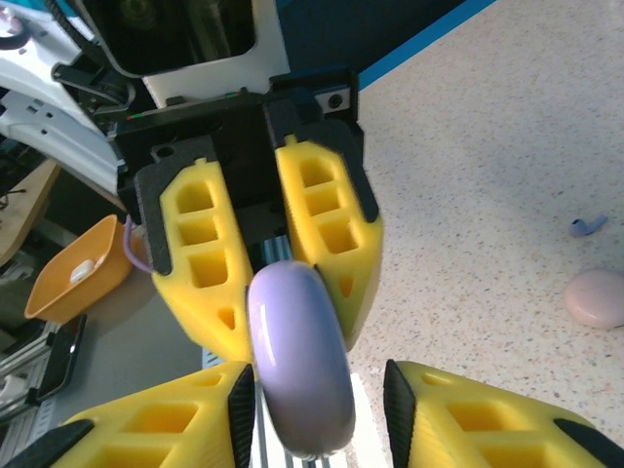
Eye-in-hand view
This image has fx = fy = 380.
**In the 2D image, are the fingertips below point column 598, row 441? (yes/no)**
no

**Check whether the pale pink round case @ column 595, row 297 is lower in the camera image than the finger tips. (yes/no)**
no

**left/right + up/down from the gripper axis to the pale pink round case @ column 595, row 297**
right by 217 mm, down by 100 mm

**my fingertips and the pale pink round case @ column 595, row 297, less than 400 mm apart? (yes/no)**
yes

